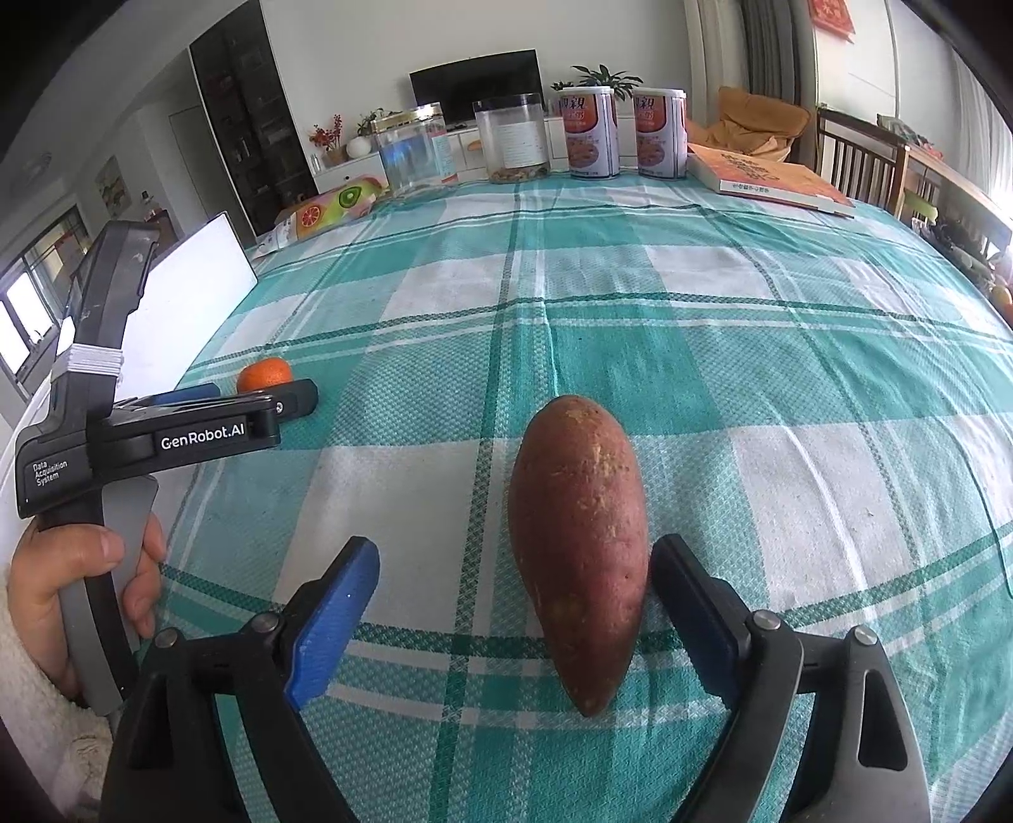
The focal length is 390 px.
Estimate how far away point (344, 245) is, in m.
0.357
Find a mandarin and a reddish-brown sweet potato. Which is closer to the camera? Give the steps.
Mandarin: at (264, 374), depth ≈ 18.2 cm
Reddish-brown sweet potato: at (580, 539), depth ≈ 8.9 cm
Comparison: 8.9 < 18.2
Closer to the camera: reddish-brown sweet potato
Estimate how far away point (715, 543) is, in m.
0.112
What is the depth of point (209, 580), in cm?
13.1
